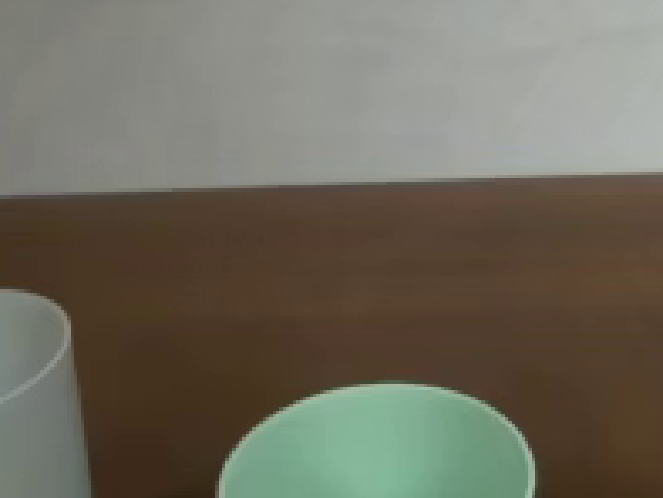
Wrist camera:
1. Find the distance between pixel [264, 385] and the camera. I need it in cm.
46 cm.
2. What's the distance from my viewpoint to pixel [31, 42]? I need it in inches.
25 in.
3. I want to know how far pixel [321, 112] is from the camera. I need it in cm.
63 cm.
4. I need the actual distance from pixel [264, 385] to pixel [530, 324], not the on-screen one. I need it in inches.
5 in.
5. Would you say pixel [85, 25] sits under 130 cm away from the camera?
Yes.
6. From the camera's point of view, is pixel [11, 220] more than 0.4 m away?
Yes.
